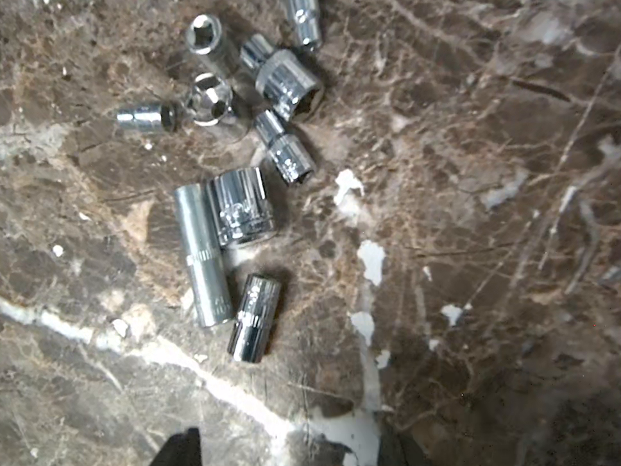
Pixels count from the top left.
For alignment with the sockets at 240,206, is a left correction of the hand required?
yes
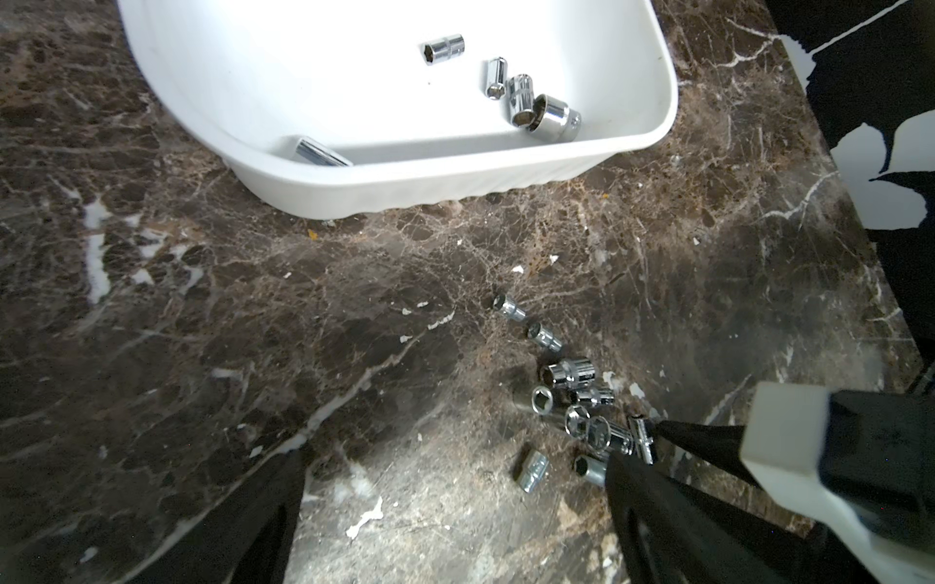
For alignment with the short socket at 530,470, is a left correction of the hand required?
no
